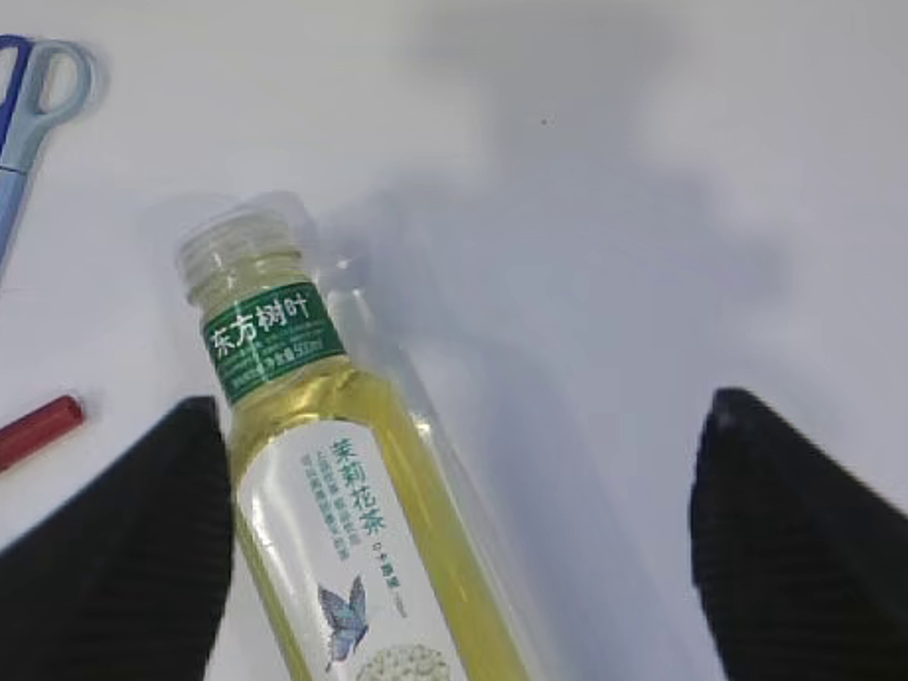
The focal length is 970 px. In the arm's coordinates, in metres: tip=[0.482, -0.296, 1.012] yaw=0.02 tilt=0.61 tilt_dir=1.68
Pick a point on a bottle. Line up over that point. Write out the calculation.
Bottle: at (350, 512)
Going straight down, the gripper lands at: (481, 402)
Offset right in the picture: about -0.037 m
Offset up in the picture: about -0.030 m
Picture right, in the arm's axes = (cos(yaw), sin(yaw)) = (cos(0.02), sin(0.02)) = (1.000, 0.020)
Picture up, in the arm's axes = (-sin(yaw), cos(yaw)) = (-0.020, 1.000)
Move = offset right * picture right + offset up * picture up = -0.037 * (1.000, 0.020) + (-0.030) * (-0.020, 1.000) = (-0.036, -0.031) m
Target = tip + move = (0.482, -0.296) + (-0.036, -0.031) = (0.446, -0.327) m
Length of the move = sqrt((-0.036)^2 + (-0.031)^2) = 0.048 m
Lined up already (within 0.02 m)? 0.048 >= 0.02, so no
